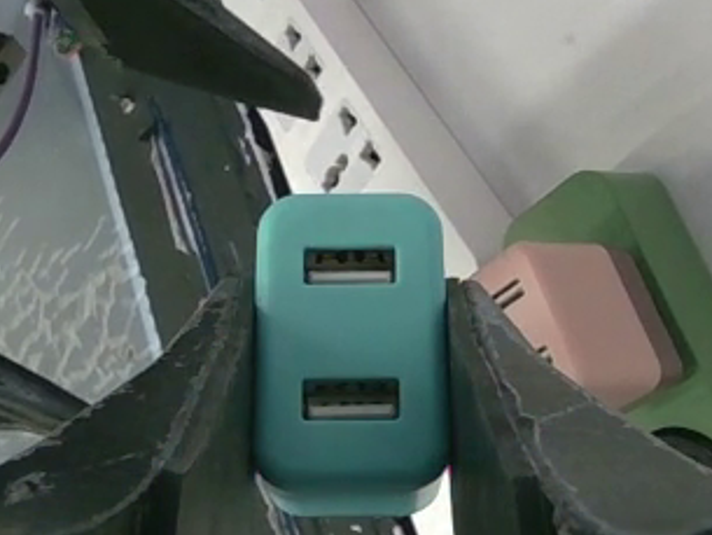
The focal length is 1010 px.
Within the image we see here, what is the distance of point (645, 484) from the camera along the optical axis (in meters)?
0.076

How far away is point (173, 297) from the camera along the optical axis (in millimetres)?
504

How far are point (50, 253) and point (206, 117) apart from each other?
0.183m

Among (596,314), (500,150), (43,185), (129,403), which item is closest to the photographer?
(129,403)

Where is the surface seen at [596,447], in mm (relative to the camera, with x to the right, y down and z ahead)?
(20, 15, 86)

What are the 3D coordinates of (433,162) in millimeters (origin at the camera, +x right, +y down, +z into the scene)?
(26, -36, 345)

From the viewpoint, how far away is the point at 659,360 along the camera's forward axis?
0.830 feet

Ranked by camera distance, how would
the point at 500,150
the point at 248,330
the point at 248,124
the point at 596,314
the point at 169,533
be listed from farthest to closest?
1. the point at 248,124
2. the point at 500,150
3. the point at 596,314
4. the point at 248,330
5. the point at 169,533

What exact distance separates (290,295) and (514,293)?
4.85 inches

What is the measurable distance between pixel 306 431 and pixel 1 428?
0.115m

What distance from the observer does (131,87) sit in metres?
0.538

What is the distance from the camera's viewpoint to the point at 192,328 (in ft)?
0.397

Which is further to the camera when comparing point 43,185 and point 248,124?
point 43,185

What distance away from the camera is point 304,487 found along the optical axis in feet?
0.430

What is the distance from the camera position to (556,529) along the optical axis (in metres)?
0.063

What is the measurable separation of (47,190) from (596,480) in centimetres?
58.7

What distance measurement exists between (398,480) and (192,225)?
375 mm

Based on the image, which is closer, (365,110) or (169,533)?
(169,533)

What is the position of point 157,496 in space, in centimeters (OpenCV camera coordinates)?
(-1.4, 1.7, 7.5)

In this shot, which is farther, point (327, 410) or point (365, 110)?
point (365, 110)

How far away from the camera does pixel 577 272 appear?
25.1 cm

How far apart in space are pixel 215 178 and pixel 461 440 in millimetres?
381

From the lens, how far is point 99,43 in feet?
0.838
